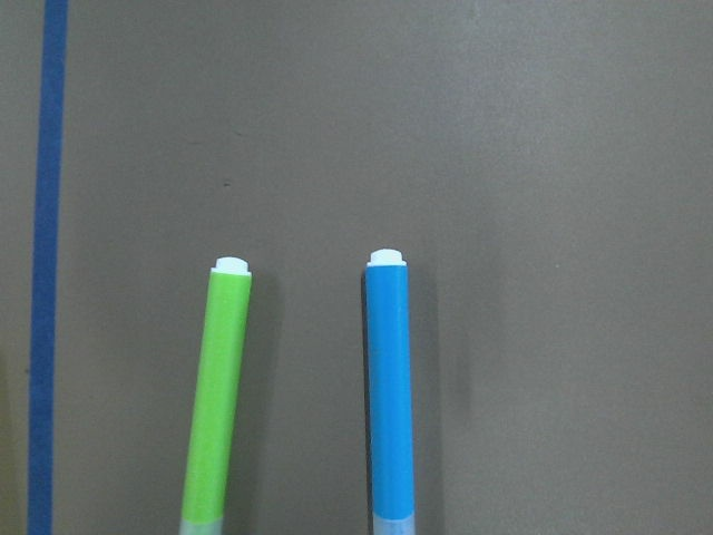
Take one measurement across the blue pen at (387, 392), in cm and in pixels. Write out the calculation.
True span ≈ 1.5 cm
Edges: (368, 393), (410, 391)
Span in pixels = sqrt((410 - 368)^2 + (393 - 391)^2) = 42 px
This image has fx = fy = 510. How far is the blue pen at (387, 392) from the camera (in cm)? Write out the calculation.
Distance = focal length * true span / span in pixels = 510 * 1.5 / 42 = 18.2 cm
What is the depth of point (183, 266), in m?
0.209
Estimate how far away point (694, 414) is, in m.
0.199
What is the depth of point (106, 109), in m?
0.215
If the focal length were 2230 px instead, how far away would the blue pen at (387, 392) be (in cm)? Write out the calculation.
Distance = focal length * true span / span in pixels = 2230 * 1.5 / 42 = 79.6 cm
